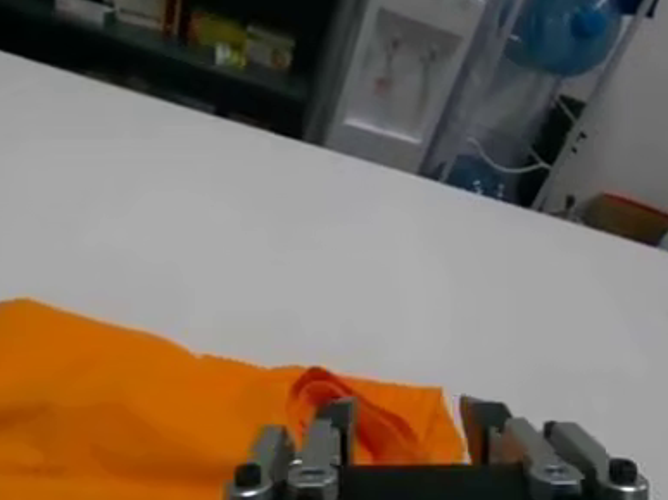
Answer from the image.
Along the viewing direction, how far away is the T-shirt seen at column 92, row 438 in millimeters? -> 266 millimeters
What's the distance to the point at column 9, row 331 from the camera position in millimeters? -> 310 millimeters
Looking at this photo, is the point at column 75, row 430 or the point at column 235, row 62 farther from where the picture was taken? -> the point at column 235, row 62
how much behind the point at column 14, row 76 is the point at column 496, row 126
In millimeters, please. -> 1444 millimeters
